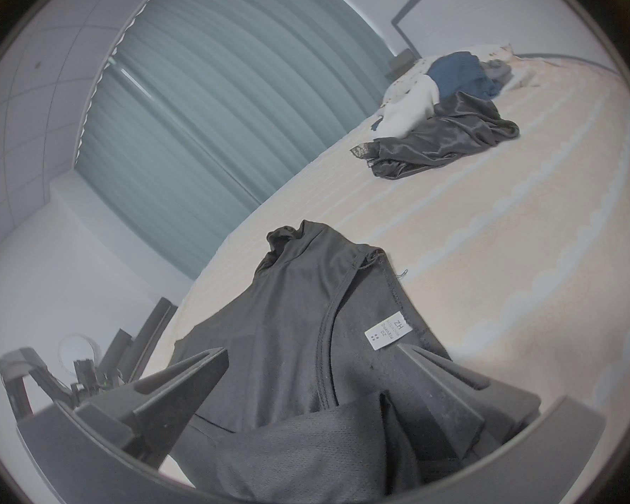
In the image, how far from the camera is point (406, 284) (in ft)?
0.480

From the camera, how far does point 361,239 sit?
0.744 ft

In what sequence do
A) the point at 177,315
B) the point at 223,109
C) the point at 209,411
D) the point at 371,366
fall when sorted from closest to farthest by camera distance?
the point at 371,366 → the point at 209,411 → the point at 177,315 → the point at 223,109

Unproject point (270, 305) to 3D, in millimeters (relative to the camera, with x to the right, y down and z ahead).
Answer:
(-62, 74, 245)

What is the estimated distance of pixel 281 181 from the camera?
157.3 centimetres

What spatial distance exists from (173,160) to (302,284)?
2013 millimetres

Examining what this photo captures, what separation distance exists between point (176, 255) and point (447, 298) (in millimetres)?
2725

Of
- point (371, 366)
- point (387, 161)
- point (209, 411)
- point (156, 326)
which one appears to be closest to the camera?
point (371, 366)

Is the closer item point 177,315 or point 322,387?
point 322,387

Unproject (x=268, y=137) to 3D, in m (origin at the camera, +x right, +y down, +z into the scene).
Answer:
(-0.371, -0.951, 1.346)

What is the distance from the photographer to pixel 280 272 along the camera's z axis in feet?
0.951

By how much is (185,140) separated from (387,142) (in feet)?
6.111

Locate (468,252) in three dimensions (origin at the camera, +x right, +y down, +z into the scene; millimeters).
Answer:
(124, -1, 123)

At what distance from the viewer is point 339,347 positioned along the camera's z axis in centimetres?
14.2

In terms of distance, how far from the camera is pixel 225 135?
131.4 centimetres

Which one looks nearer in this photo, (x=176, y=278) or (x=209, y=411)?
(x=209, y=411)

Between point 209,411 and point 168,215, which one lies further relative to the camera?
point 168,215

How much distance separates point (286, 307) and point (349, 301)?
0.087 metres

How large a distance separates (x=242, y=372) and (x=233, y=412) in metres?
0.049

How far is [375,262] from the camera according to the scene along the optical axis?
0.180m

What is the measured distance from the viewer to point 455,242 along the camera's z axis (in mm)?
136

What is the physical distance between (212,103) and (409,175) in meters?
1.741

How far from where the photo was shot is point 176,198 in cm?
161.8
